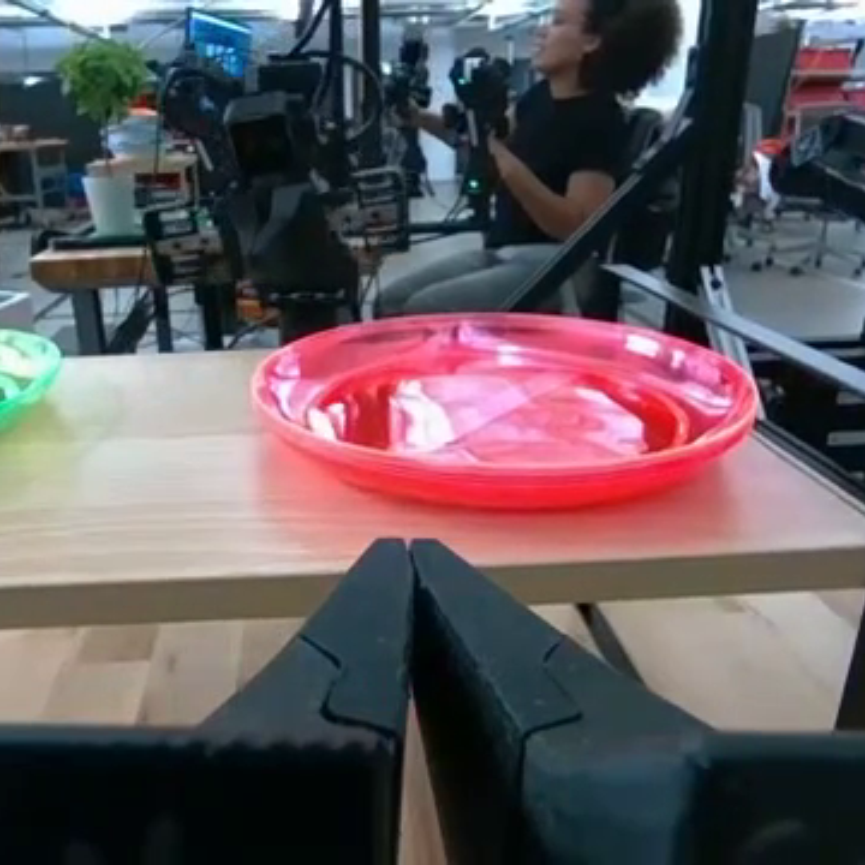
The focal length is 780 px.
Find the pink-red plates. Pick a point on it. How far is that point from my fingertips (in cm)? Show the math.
Where the fingertips would meet: at (416, 574), depth: about 11.0 cm
Pink-red plates: at (503, 412), depth: about 27.2 cm
Ahead = object depth - fingertip depth = 27.2 - 11.0 = 16.2 cm
Right of the fingertips: about 4.5 cm
Down from the fingertips: about -2.8 cm
Distance = sqrt(ahead^2 + right^2 + down^2) = sqrt(16.2^2 + 4.5^2 + (-2.8)^2) = 17.0 cm
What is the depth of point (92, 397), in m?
0.32
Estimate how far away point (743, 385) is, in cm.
24.3
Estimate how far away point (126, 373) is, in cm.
35.5
